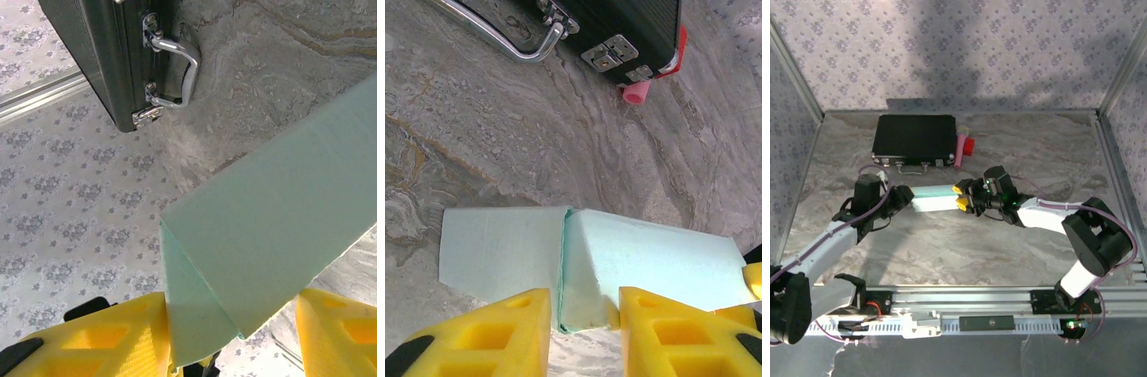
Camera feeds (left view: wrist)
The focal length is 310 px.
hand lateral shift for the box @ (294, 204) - 2 centimeters to the right
